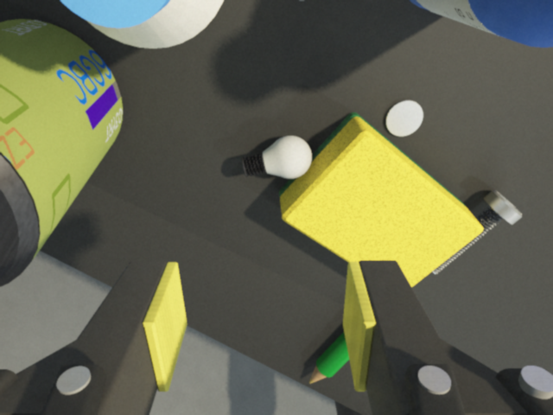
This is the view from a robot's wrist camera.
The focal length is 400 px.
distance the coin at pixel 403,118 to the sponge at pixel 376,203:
5.0 cm.
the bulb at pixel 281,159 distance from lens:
21.3 cm.
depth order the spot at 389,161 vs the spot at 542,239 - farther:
The spot at 542,239.
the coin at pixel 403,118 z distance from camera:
22.5 cm.
